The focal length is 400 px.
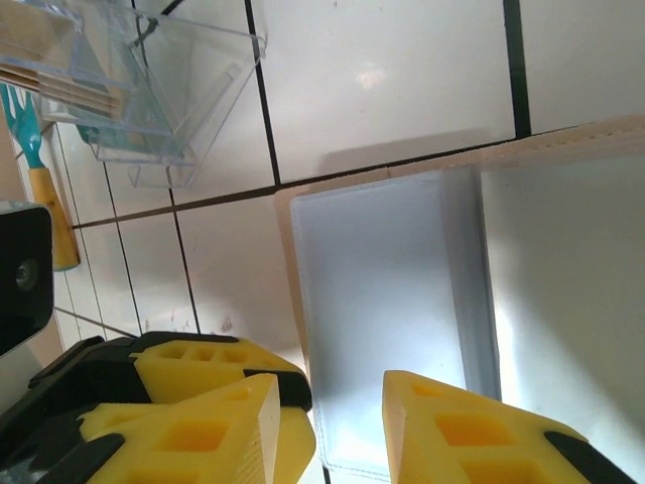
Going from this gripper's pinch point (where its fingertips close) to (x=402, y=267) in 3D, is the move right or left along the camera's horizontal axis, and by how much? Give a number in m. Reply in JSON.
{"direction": "right", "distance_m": 0.022}

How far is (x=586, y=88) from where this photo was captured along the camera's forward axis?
0.091 meters

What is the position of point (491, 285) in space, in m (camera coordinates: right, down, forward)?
(0.047, 0.011, 0.111)

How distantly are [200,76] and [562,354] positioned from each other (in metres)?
0.189

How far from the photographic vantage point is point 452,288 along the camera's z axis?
111 millimetres

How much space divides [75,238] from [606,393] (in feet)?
1.450

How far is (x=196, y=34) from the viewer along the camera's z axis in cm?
19.1

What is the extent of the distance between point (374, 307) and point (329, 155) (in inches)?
2.36

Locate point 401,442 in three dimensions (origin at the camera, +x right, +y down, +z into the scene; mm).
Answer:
(15, 37, 74)

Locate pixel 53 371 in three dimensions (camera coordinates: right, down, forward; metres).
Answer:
(-0.099, 0.046, 0.146)

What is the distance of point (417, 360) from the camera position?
0.119m

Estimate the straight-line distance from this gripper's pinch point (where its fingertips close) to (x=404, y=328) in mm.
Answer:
36

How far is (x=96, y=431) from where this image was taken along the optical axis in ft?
0.349

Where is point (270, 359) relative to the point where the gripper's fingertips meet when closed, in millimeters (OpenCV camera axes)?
(-21, 7, 53)

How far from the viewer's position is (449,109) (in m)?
0.114

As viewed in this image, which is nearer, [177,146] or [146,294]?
[177,146]

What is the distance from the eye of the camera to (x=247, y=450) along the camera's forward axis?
0.205 feet

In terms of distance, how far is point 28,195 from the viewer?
501 mm

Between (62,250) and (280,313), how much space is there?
311mm

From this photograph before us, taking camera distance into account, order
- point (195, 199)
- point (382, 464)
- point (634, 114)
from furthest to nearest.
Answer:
point (195, 199) → point (382, 464) → point (634, 114)

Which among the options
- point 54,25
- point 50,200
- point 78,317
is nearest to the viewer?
point 54,25

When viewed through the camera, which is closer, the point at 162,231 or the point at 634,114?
the point at 634,114

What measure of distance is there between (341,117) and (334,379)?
93 millimetres

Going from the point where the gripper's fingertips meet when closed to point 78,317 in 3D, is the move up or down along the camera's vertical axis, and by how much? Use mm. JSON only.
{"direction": "down", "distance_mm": 48}

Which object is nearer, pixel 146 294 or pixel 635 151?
pixel 635 151

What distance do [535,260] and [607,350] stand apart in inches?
1.06

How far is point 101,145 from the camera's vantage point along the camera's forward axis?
0.163 m
